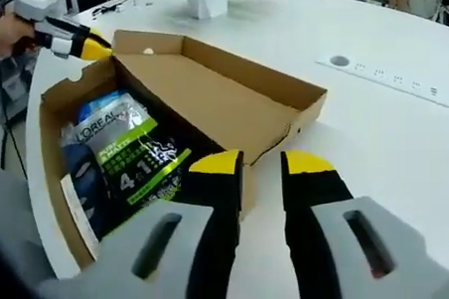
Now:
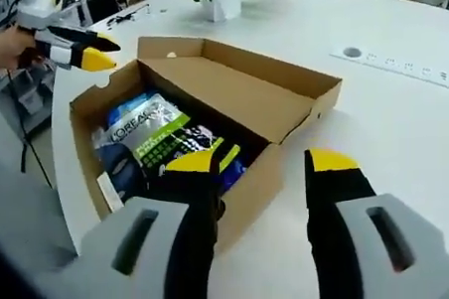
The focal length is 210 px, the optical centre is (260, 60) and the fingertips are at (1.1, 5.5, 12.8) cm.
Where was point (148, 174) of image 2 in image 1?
[109, 181]
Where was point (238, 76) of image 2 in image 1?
[216, 79]
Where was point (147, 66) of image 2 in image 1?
[119, 61]
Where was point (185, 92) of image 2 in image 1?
[153, 94]
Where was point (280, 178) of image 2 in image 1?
[254, 196]
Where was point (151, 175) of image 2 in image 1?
[112, 183]
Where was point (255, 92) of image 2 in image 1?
[232, 98]
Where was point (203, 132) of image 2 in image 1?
[169, 141]
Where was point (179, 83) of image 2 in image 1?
[148, 84]
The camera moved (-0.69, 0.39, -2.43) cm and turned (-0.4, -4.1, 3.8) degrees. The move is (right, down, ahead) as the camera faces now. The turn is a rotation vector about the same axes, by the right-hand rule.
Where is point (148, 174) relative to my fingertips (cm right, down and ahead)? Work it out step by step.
In image 1: (109, 181)
Lens distortion: too large to triangulate
Estimated depth ~ 15.1 cm
Right of the camera ~ -10.2 cm
Down from the camera ~ 10.4 cm
Offset = (right, down, depth) - fingertips = (-10.2, 10.4, 15.1) - (1.1, 5.5, 12.8) = (-11.3, 4.9, 2.3) cm
Between the fingers? no
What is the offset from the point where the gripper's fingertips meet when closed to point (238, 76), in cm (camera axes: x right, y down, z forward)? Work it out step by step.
In image 1: (216, 79)
Lens distortion: small
Corrected for the turn = (216, 79) rotated by (0.4, 4.1, -3.8) degrees = (233, 80)
Shift in x = 233 - 238 = -5 px, too small to triangulate
Estimated depth ~ 34.2 cm
Right of the camera ~ -3.6 cm
Down from the camera ~ 2.8 cm
Offset = (right, down, depth) - fingertips = (-3.6, 2.8, 34.2) - (1.1, 5.5, 12.8) = (-4.7, -2.7, 21.4) cm
Between the fingers? no
